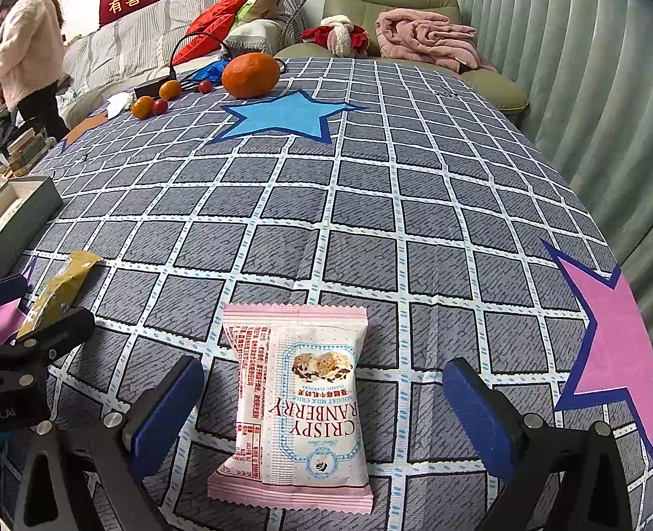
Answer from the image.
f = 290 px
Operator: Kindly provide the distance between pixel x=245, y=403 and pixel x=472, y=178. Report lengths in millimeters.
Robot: ~215 mm
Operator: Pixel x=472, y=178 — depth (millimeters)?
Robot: ~198 mm
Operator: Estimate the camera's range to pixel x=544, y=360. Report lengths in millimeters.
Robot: ~106 mm
